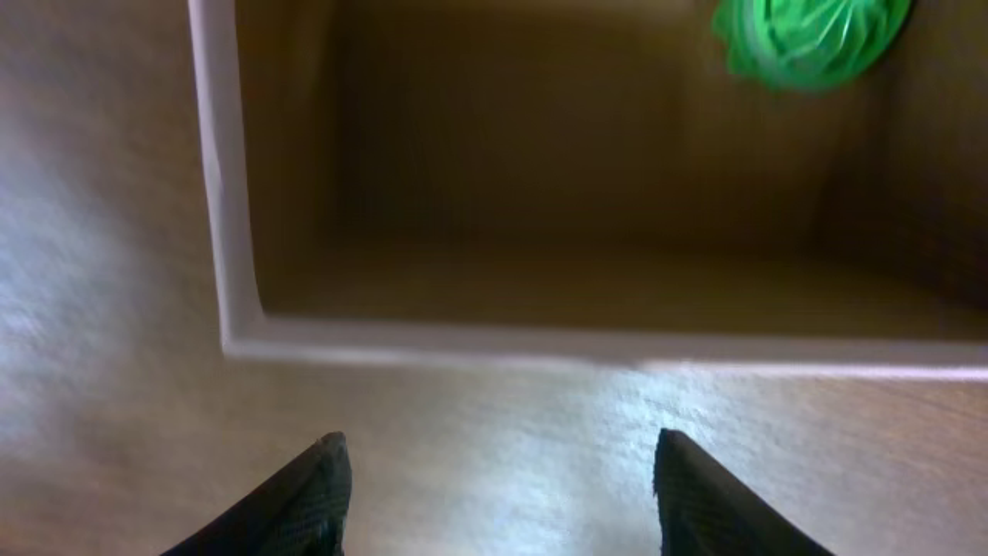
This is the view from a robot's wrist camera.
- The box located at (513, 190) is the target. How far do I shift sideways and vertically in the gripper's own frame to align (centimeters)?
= right 0.8, up 2.4
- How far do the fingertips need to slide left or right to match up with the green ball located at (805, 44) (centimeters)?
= right 10.1
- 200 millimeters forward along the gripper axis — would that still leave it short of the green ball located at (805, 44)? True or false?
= false
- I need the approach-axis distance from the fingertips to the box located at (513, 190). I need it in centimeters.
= 10.7
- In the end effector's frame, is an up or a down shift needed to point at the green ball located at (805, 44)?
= up
